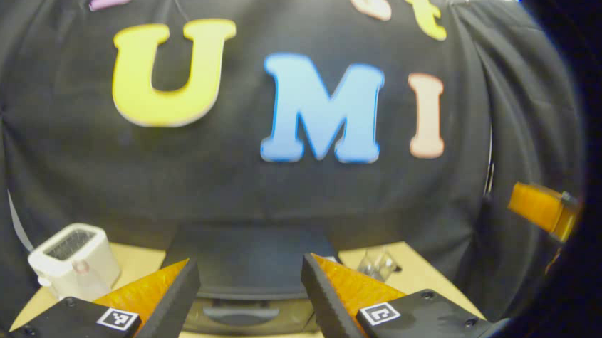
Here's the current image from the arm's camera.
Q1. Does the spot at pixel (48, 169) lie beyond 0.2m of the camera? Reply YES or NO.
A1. YES

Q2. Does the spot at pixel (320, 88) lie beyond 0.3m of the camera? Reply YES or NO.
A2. YES

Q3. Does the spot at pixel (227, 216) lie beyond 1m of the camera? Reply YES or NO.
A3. NO

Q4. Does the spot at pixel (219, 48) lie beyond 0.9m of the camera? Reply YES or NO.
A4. NO

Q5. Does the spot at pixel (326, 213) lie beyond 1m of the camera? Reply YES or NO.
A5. NO

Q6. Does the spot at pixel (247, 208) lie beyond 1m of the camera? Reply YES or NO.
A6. NO

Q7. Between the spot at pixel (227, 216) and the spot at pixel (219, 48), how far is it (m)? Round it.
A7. 0.56m

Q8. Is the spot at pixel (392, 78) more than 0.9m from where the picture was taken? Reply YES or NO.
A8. NO

